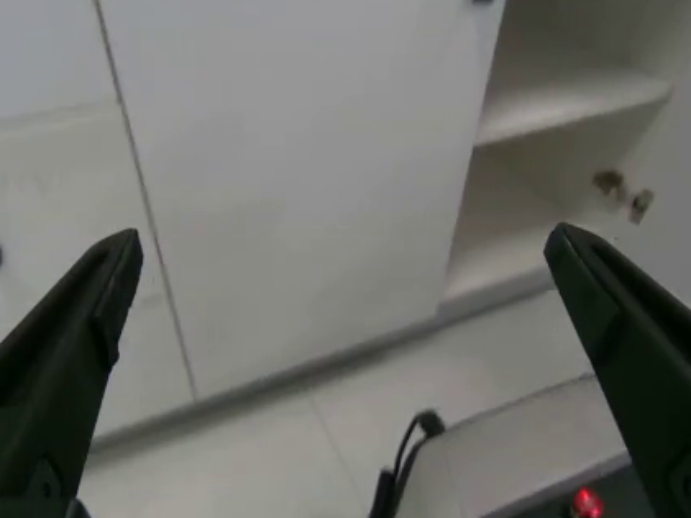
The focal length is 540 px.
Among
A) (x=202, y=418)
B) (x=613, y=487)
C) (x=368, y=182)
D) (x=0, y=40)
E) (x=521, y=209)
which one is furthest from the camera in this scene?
(x=521, y=209)

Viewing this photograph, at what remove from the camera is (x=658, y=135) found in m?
0.853

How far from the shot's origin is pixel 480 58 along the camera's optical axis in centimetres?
59.5

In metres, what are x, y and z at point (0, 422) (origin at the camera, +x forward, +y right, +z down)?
(0.071, -0.049, 0.023)

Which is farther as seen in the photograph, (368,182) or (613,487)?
(368,182)

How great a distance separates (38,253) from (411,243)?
44.8cm

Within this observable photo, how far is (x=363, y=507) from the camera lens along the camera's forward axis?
0.737 metres

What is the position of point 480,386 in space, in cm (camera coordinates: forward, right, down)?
(89.0, 22.2, 20.9)

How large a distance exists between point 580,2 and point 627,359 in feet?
3.189

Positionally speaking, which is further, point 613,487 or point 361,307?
point 361,307

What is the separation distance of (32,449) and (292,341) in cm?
67.0

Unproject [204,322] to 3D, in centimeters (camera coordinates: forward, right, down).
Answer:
(63.6, -17.1, 7.6)

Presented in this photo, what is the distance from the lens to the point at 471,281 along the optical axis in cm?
88.6

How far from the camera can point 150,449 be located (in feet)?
2.490

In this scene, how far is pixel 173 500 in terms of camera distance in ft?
2.335

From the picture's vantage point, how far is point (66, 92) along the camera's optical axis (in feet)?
1.369

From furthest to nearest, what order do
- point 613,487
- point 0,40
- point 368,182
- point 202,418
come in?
1. point 202,418
2. point 368,182
3. point 613,487
4. point 0,40

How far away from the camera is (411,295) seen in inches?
31.42

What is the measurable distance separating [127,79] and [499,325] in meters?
0.768

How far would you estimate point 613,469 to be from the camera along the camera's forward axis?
505 mm

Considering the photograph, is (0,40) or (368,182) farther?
(368,182)

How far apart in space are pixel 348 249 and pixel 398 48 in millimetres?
245
